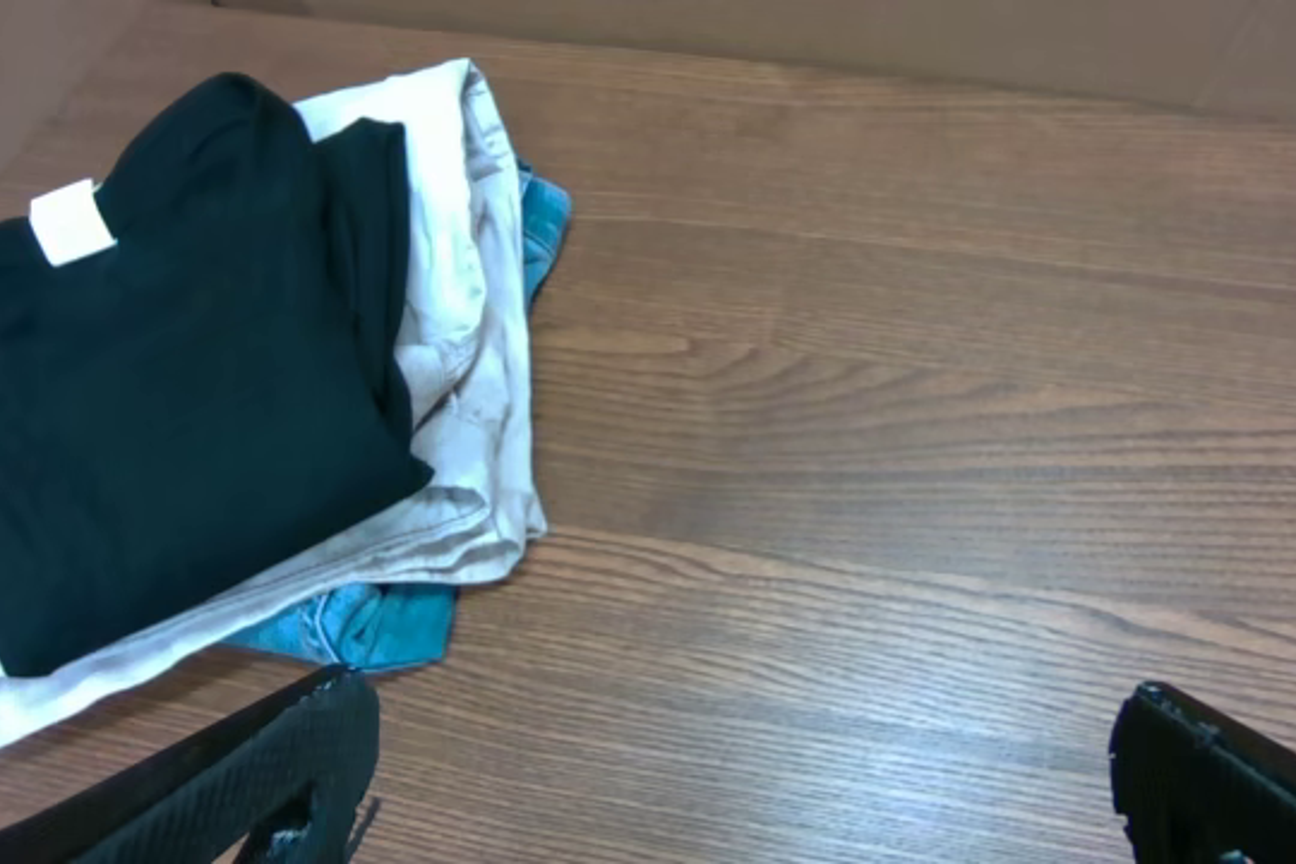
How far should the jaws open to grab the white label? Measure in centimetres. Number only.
2.8
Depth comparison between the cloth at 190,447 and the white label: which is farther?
white label
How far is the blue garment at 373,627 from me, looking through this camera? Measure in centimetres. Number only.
33.2
